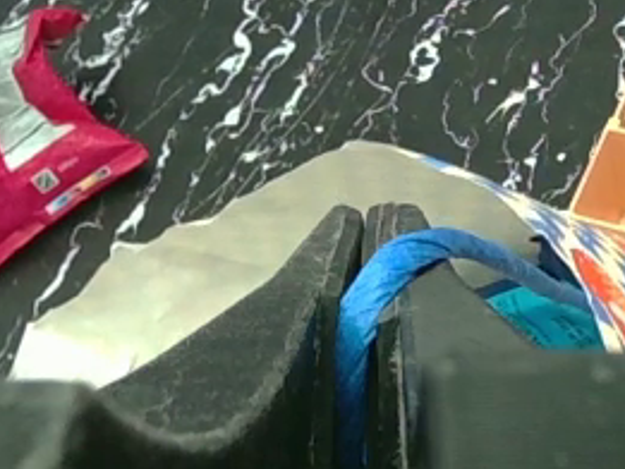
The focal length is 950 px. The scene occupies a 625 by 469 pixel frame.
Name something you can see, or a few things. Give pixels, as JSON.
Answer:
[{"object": "blue-and-white checkered paper bag", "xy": [130, 297]}]

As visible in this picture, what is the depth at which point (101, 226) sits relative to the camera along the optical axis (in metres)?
0.735

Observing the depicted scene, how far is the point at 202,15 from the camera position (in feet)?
2.741

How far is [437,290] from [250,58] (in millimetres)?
697

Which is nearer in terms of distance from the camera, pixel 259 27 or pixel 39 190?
pixel 39 190

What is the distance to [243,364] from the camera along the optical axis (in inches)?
3.54

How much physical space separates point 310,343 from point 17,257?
2.247 ft

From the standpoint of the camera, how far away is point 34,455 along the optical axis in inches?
1.50

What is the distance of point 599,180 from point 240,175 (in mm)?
292

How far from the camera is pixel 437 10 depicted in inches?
29.14

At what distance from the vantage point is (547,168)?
0.622m

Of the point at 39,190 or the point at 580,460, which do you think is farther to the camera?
the point at 39,190

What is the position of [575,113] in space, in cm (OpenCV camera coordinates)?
(18.3, -8.4, 63.8)

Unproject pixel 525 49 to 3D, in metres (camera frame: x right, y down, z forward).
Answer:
(0.160, -0.139, 0.686)

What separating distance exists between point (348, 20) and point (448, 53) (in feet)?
0.339

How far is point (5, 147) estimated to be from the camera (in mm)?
735

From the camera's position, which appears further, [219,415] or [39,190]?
[39,190]

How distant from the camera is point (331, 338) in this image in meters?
0.111
